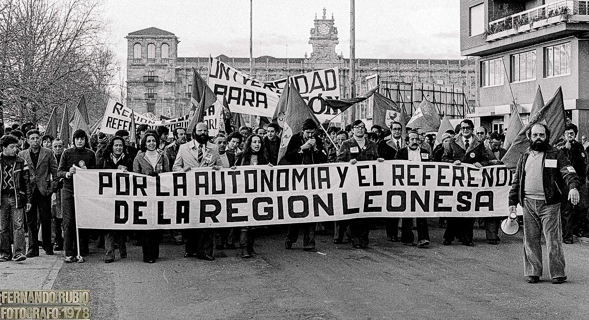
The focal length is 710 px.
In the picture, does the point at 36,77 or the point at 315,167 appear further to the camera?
the point at 36,77

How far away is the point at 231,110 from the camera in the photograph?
51.0 ft

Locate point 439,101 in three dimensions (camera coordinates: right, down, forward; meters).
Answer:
(7.22, -2.93, 35.50)

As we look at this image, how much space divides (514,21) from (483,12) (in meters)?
3.70

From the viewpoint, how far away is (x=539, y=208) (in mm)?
7602

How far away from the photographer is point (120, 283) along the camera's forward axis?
7781mm

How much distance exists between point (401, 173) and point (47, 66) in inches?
717

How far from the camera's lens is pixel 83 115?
17.1 meters

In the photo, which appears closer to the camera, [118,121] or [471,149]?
[471,149]

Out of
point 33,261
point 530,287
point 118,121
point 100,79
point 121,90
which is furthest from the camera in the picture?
point 121,90

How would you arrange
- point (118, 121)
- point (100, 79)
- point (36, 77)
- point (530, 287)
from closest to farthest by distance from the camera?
point (530, 287) → point (118, 121) → point (36, 77) → point (100, 79)

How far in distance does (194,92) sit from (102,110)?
38.0 metres

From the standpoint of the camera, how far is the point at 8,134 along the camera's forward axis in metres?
10.6

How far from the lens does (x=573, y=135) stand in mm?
10945

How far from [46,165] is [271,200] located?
302cm

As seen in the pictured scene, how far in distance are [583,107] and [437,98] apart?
25.8 feet

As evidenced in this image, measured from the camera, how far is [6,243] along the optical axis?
9.20m

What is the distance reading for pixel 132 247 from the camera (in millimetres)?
10312

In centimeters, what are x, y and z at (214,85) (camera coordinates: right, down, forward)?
(-172, -160, 1538)

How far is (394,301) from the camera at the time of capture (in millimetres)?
6738

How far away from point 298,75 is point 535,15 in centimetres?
2153

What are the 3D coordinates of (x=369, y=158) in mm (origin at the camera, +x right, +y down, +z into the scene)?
(1093, -23, 10406)

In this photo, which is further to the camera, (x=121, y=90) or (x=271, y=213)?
(x=121, y=90)
